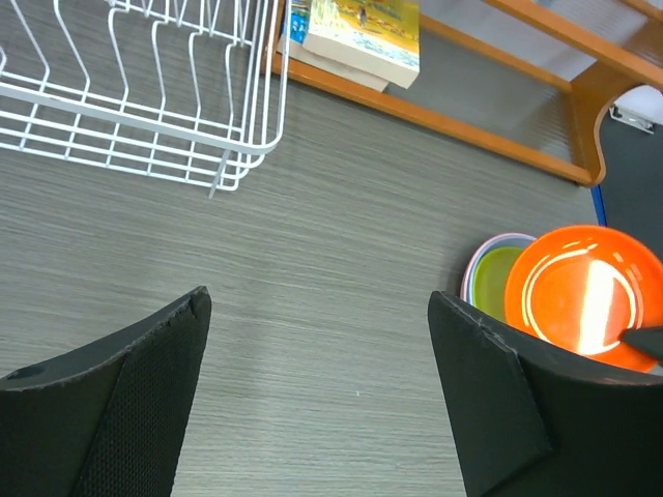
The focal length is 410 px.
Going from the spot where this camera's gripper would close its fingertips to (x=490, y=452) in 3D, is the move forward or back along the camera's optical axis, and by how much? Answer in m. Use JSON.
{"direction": "back", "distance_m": 0.052}

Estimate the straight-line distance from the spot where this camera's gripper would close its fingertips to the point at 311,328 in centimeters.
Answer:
21.9

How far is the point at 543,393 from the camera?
0.242ft

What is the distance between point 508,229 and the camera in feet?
1.64

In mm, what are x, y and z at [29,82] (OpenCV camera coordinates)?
(-254, -141, 337)

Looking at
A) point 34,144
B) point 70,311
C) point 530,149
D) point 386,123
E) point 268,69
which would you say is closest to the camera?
point 70,311

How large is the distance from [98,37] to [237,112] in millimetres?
141

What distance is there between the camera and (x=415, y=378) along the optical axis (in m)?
0.39

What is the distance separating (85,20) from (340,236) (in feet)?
1.03

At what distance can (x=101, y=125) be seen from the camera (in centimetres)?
34.9

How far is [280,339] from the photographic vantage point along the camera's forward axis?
0.35 meters

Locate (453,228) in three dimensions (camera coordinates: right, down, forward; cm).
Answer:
(13.9, -2.6, 46.7)

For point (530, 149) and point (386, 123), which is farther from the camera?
point (530, 149)

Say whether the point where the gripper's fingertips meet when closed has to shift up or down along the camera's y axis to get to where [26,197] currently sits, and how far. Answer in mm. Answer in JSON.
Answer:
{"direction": "up", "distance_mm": 60}

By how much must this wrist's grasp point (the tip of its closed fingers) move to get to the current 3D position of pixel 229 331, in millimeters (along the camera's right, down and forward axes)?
(-81, 48, 185)

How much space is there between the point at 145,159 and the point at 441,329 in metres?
0.31

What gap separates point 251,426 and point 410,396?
149mm

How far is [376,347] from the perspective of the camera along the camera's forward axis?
0.38m

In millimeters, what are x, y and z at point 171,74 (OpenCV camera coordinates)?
(-157, -172, 393)

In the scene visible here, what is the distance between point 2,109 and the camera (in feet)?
1.06

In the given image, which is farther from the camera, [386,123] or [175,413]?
[386,123]

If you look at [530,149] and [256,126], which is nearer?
[256,126]

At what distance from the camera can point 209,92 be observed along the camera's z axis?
40.3cm

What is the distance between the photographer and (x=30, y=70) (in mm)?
342

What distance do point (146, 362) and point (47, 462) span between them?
0.03m

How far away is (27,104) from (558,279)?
0.50 meters

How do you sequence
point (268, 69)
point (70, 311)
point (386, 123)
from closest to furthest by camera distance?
point (70, 311) < point (268, 69) < point (386, 123)
